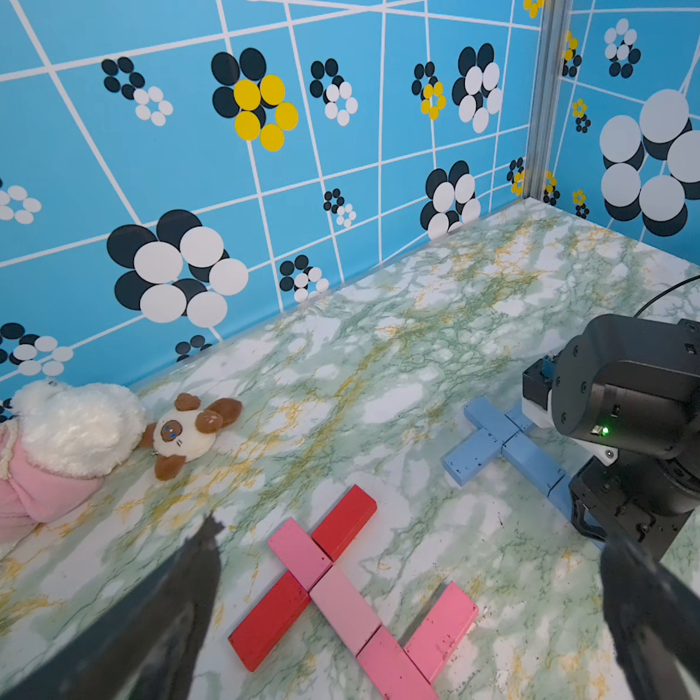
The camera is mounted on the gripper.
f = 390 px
Q1. How big is the gap between the gripper tips and the pink foot block @ <451, 616>?
A1. Around 28.1 centimetres to the pink foot block @ <451, 616>.

Q2. How big is the gap between the gripper tips and the light blue block @ <479, 448>?
A2. Around 34.6 centimetres to the light blue block @ <479, 448>.

